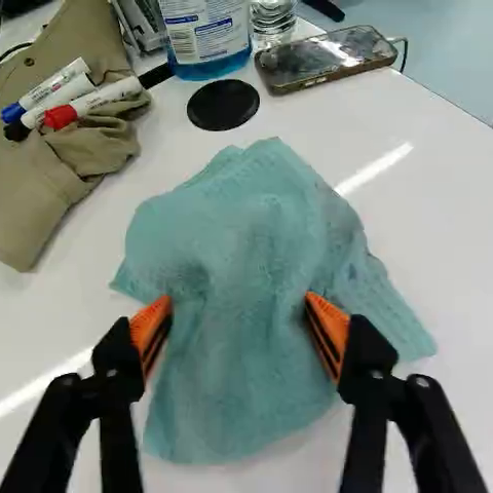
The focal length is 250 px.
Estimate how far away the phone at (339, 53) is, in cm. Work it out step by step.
Physical span ≈ 16.6 cm
Endpoints: (260, 75), (387, 40)
Span in the image = √((387 − 260)² + (75 − 40)²) = 132 px
Depth = focal length × physical span ÷ span in the image = 250 × 16.6 ÷ 132 = 31.4 cm
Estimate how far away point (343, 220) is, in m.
0.19
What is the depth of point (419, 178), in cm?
23.2
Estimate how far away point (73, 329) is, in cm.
21.2
